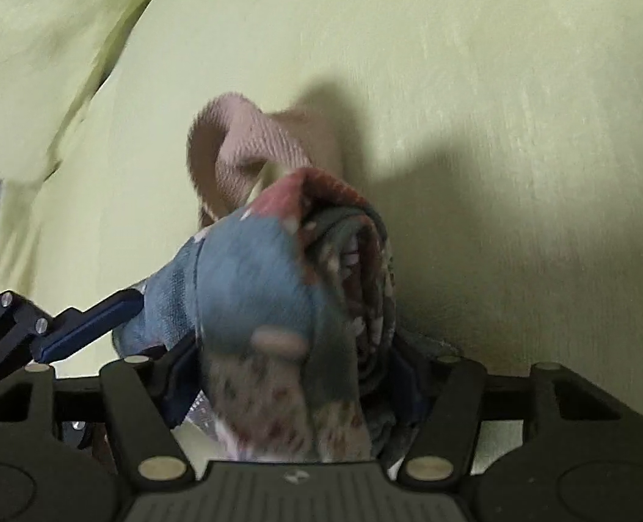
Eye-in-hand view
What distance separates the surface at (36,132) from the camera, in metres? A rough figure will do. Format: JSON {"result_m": 0.71}
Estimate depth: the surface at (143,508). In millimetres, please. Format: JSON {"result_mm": 48}
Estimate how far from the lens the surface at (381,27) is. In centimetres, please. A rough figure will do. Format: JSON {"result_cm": 17}
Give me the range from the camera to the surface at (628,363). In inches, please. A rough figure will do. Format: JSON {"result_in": 4}
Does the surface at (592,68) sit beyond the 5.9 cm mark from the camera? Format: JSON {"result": true}
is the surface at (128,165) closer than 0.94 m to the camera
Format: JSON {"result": true}
